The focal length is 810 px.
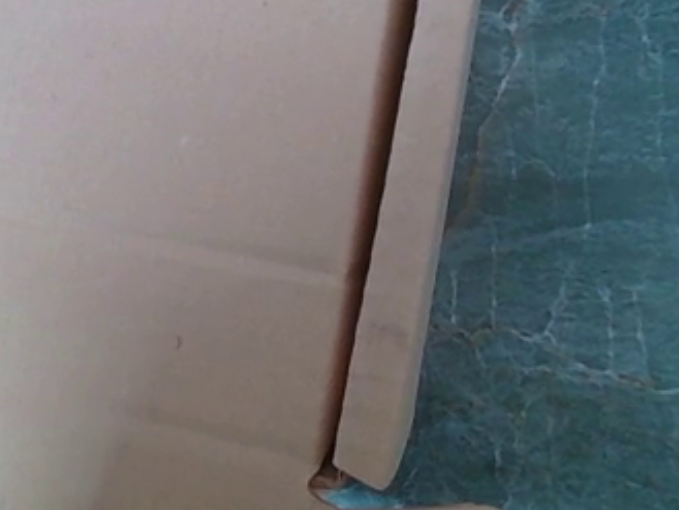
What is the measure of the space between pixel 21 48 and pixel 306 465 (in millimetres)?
63

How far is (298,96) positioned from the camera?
0.292 ft

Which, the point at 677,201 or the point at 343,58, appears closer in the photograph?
the point at 343,58

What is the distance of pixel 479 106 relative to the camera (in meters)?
0.126

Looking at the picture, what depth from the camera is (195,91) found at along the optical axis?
0.092 meters

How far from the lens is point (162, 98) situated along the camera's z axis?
0.093m

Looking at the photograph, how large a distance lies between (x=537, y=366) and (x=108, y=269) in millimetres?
67

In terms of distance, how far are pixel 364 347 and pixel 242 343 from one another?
0.013 m

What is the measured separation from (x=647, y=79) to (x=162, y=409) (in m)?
0.083

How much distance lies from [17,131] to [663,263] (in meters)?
0.091

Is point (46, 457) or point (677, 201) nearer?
point (46, 457)

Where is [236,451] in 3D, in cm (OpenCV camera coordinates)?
(-1.2, 2.2, 8.9)

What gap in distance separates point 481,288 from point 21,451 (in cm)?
7.1

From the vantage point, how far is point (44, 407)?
0.311ft

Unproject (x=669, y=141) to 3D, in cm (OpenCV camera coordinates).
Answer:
(4.6, -1.6, 12.1)

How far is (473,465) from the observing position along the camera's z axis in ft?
0.419

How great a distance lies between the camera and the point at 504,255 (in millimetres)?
126

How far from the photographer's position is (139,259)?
92mm

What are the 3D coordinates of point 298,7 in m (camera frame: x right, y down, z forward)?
(-0.005, -0.027, 0.090)

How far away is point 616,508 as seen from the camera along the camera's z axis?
0.124m
